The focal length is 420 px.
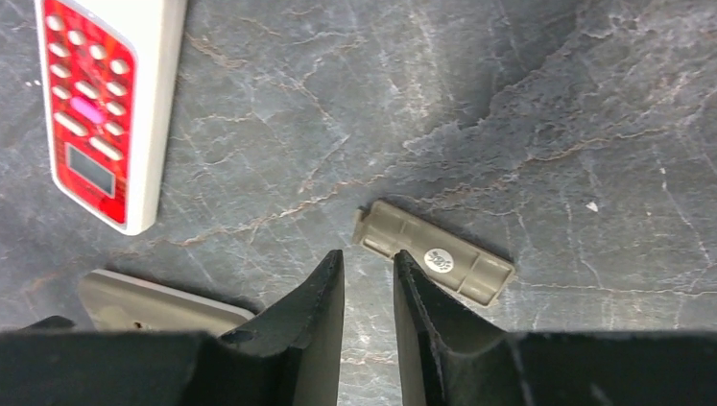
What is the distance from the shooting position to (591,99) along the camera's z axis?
110 mm

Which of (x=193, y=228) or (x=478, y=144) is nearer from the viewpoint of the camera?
(x=478, y=144)

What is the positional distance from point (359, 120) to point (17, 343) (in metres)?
0.12

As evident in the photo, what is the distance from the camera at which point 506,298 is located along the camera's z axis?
0.502 feet

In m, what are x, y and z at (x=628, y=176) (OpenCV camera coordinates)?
(0.077, -0.008, 0.115)

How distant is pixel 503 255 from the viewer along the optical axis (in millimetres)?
145

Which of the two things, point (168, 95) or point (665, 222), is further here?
point (168, 95)

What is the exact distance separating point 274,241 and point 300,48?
8.8cm

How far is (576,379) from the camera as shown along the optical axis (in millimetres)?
31

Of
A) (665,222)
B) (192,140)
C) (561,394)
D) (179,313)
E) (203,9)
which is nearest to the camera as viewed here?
(561,394)

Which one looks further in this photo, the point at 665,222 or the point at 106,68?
the point at 106,68

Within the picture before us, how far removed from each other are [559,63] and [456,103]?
3.0 cm

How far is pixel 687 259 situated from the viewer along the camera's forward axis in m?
0.12

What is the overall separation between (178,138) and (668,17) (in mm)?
176

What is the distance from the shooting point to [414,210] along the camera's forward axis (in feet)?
0.50

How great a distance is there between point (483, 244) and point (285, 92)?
0.09m

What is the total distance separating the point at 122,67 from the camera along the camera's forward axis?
0.15m

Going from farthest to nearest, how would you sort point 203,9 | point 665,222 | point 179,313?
1. point 179,313
2. point 203,9
3. point 665,222

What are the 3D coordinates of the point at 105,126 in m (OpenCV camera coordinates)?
(-0.101, -0.031, 0.170)

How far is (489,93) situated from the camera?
12.0cm

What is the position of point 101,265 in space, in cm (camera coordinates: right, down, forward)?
(-16.5, 4.0, 27.0)

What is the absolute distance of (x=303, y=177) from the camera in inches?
6.48

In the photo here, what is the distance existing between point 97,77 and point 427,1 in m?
0.13
